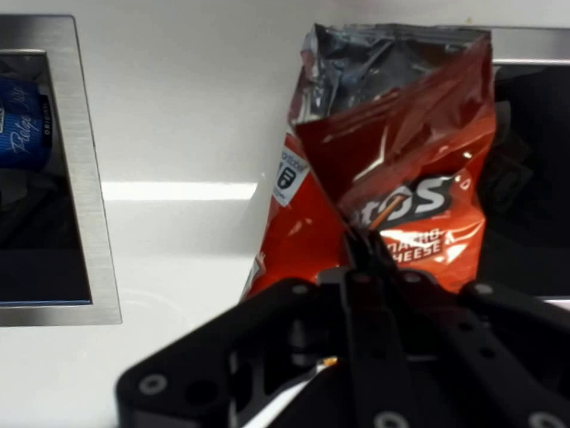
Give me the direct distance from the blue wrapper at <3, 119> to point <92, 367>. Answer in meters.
0.289m.

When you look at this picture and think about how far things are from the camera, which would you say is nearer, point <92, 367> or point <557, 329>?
Point <557, 329>.

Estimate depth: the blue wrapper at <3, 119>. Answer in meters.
0.442m.

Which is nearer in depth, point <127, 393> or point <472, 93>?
Point <127, 393>.

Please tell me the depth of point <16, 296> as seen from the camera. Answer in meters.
0.283m.

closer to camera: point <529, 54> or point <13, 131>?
Point <529, 54>.

